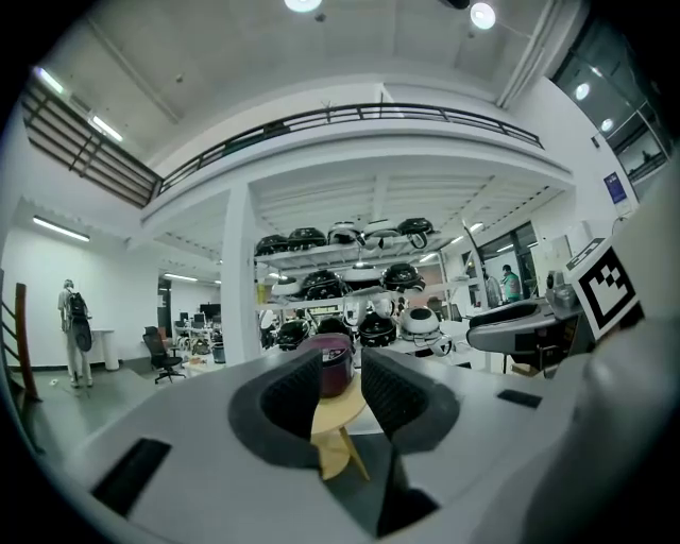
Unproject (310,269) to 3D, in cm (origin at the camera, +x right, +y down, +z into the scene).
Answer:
(-36.4, 0.2, 185.1)

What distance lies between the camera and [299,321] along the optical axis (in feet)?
5.081

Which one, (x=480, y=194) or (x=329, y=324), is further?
(x=480, y=194)

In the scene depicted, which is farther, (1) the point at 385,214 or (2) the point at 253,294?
(1) the point at 385,214

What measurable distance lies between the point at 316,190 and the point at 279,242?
109.7cm

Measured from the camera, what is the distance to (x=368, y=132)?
1260mm

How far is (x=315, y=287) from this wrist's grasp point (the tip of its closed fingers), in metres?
1.115

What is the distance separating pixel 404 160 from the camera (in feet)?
4.367

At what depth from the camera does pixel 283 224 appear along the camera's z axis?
2.773 m

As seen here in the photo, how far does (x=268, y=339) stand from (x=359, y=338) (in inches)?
170.10

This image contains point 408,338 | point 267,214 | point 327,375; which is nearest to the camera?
point 327,375

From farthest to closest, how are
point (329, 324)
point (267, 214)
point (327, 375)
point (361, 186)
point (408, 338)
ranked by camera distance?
1. point (267, 214)
2. point (361, 186)
3. point (329, 324)
4. point (408, 338)
5. point (327, 375)

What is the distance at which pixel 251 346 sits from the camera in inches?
45.10

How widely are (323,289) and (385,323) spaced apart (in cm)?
55.8

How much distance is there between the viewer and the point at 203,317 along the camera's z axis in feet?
14.554

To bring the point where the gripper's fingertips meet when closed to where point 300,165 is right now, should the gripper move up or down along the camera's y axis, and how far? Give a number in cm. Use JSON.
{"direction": "up", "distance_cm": 103.1}

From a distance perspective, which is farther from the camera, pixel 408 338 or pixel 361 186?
pixel 361 186

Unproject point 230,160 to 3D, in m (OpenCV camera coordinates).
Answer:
(-1.209, -1.172, 1.331)

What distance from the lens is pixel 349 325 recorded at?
3.715 feet

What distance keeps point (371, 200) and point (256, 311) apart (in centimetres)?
219.3

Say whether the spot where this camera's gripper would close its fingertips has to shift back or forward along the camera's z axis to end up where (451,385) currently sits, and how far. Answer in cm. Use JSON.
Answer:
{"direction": "back", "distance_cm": 6.0}

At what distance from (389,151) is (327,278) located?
131.1 cm

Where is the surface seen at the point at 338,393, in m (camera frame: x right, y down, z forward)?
(-0.015, 0.522, 0.573)

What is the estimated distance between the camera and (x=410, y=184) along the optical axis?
205.5 cm

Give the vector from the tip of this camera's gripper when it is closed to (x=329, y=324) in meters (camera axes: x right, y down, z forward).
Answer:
(-0.110, 0.417, 1.205)

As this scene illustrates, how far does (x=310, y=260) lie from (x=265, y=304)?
62.6cm

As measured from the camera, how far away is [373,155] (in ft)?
4.200
